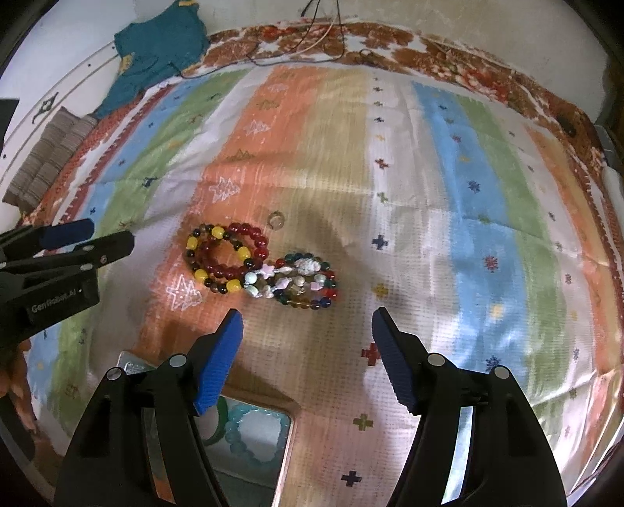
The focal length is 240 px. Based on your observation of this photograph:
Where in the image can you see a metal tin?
[287, 449]

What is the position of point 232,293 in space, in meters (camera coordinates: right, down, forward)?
(-0.075, 0.036, 0.219)

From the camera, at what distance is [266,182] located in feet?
0.90

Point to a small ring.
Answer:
[276,219]

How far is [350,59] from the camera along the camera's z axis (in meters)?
0.46

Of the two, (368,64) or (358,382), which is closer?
(358,382)

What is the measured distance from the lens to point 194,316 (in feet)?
0.68

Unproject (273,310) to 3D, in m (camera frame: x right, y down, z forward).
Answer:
(-0.034, 0.050, 0.211)

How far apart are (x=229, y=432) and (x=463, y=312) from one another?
0.796 ft

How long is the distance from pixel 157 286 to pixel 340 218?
0.682 ft

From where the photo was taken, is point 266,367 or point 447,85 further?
point 447,85

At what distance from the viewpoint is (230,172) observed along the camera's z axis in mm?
284

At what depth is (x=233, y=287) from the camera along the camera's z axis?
0.707 ft

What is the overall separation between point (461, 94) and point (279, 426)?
70.1 centimetres

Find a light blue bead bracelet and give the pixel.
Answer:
(254, 433)

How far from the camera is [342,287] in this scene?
0.21m

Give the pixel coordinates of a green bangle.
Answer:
(220,423)

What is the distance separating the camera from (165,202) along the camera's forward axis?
0.27 meters

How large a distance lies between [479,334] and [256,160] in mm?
330

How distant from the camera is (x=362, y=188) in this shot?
0.859ft

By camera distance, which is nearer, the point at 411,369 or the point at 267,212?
the point at 411,369
